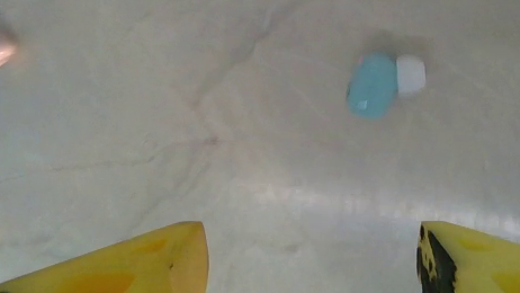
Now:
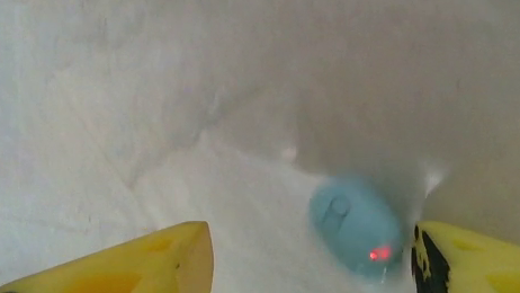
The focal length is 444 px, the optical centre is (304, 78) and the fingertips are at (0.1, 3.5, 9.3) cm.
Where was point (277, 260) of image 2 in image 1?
[315, 134]
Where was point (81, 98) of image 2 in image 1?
[155, 41]
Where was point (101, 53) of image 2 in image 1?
[176, 1]
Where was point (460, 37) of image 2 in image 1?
out of view
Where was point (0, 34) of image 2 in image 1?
[87, 2]
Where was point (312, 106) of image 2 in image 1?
[337, 6]
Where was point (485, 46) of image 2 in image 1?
out of view
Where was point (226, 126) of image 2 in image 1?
[275, 36]
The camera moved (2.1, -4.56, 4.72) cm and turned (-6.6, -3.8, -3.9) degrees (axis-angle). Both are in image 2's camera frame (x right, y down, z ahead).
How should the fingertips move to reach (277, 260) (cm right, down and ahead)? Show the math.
In image 1: (315, 134)
Lens distortion: small
With the camera's turn undone = (315, 134) rotated by (6.6, 3.8, 3.9) degrees = (342, 84)
Disparity in y = 84 - 260 = -176 px
Pixels from centre = 84 - 78 = 6 px
Depth = (focal length * move down - pixels from centre * move ahead) / disparity = (444 * (-4.56) - 6 * 4.72) / (-176) = (-2024.64 - 28.32) / (-176) = -2052.96 / (-176) = 11.7 cm
Right of the camera = (x - centre x) * depth / focal length = (277 - 304) * 11.7 / 444 = -0.7 cm
Down from the camera = (y - centre y) * depth / focal length = (260 - 78) * 11.7 / 444 = 4.8 cm
Offset = (right, down, depth) - fingertips = (-0.7, 4.8, 11.7) - (0.1, 3.5, 9.3) = (-0.8, 1.3, 2.4) cm
Between the fingers? no
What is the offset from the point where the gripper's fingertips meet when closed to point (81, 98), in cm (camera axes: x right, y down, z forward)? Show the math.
In image 1: (155, 41)
Lens distortion: small
With the camera's turn undone = (155, 41) rotated by (6.6, 3.8, 3.9) degrees = (189, -19)
Disparity in y = -19 - 98 = -117 px
Pixels from centre = -19 - 78 = -97 px
Depth = (focal length * move down - pixels from centre * move ahead) / disparity = (444 * (-4.56) - (-97) * 4.72) / (-117) = (-2024.64 - (-457.84)) / (-117) = -1566.8 / (-117) = 13.4 cm
Right of the camera = (x - centre x) * depth / focal length = (81 - 304) * 13.4 / 444 = -6.7 cm
Down from the camera = (y - centre y) * depth / focal length = (98 - 78) * 13.4 / 444 = 0.6 cm
Offset = (right, down, depth) - fingertips = (-6.7, 0.6, 13.4) - (0.1, 3.5, 9.3) = (-6.8, -2.9, 4.1) cm
Between the fingers? no
